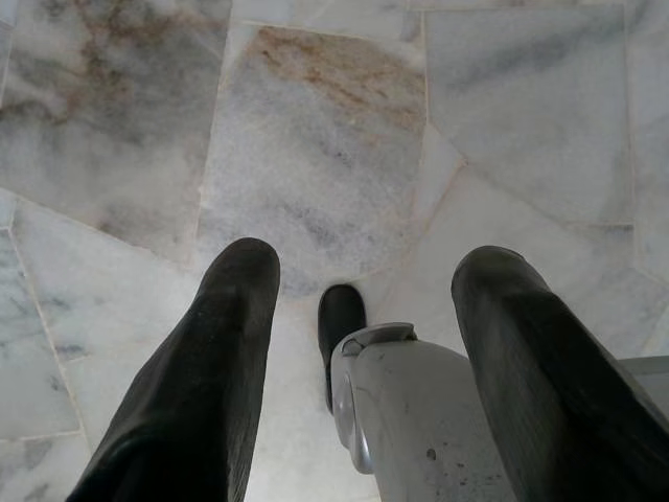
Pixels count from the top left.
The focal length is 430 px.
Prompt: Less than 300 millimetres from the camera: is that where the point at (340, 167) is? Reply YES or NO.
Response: NO.

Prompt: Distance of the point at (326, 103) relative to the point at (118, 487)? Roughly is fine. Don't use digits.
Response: Six hundred twenty-six millimetres.

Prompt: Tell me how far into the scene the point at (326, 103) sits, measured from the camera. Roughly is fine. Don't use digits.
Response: Six hundred thirty-six millimetres.

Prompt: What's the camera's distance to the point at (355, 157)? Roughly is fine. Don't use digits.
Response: Six hundred thirty-seven millimetres.

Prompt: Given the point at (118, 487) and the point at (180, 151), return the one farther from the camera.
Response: The point at (180, 151).

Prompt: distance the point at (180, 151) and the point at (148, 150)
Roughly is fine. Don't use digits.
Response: Forty-seven millimetres.

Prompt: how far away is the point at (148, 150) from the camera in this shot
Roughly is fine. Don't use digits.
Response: Six hundred twenty-nine millimetres.

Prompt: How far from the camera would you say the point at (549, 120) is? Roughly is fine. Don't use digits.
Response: Six hundred fifty millimetres.

